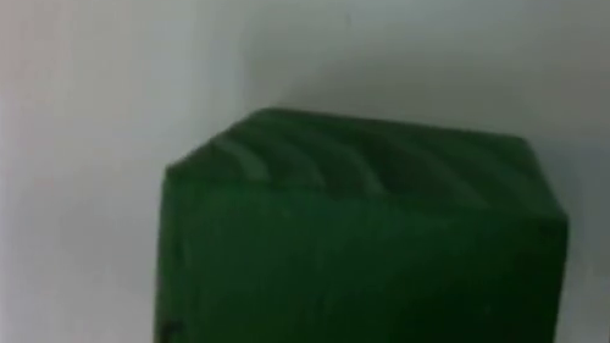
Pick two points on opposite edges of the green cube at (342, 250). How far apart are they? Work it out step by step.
Real size: about 4.8 cm
Edges: (159, 250), (566, 250)
Size in the image = 566 - 159 = 407 px
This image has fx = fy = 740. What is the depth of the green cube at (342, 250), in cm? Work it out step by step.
Depth = focal length * real size / size in the image = 740 * 4.8 / 407 = 8.7 cm
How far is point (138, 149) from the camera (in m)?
0.144
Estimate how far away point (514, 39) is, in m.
0.133
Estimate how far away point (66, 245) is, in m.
0.149
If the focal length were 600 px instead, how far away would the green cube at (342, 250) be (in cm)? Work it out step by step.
Depth = focal length * real size / size in the image = 600 * 4.8 / 407 = 7.1 cm
